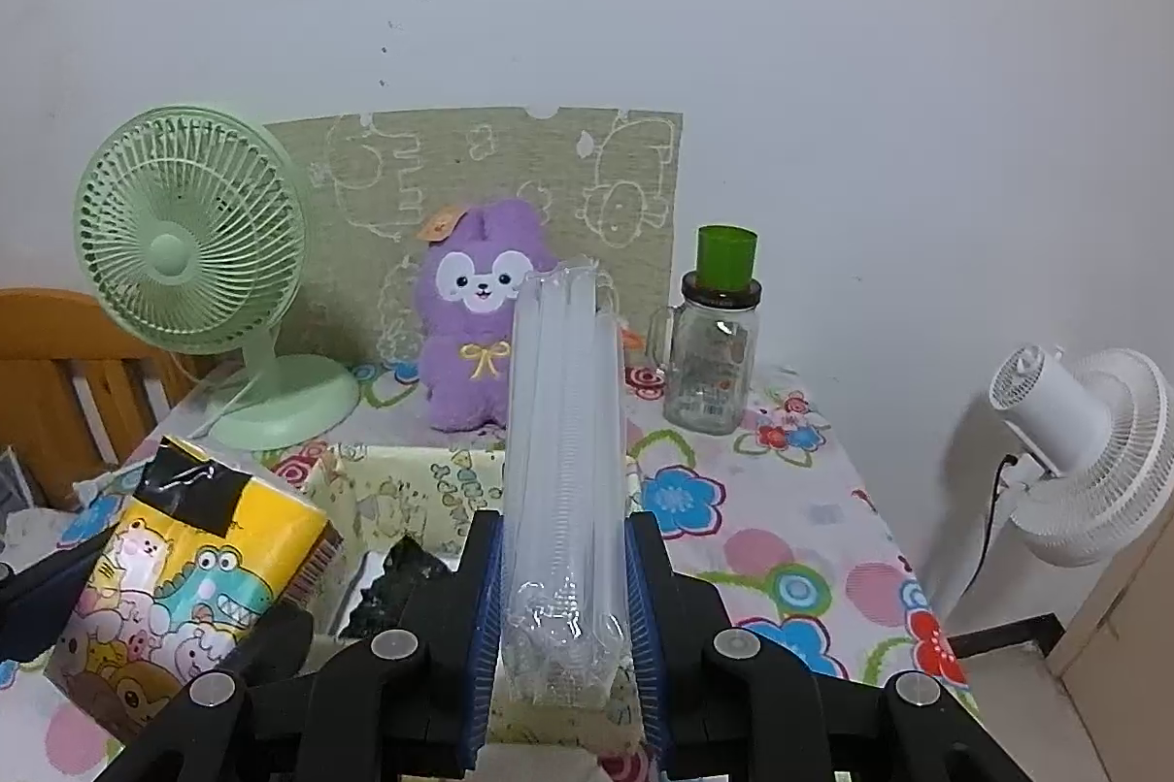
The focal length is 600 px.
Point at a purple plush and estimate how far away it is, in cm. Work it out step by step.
Pixel: (472, 273)
Edges: (436, 428), (510, 197)
Size in pixels = √((510 - 436)² + (428 - 197)²) = 243 px
Physical size ≈ 23.9 cm
Distance from the camera = focal length × physical size / size in pixels = 600 × 23.9 / 243 = 59.0 cm
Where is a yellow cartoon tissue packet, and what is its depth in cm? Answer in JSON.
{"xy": [214, 539], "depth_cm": 11.3}
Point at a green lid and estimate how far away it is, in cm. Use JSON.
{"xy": [725, 250], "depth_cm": 48.6}
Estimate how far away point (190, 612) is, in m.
0.102
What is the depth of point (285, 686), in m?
0.073
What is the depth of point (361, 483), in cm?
36.8
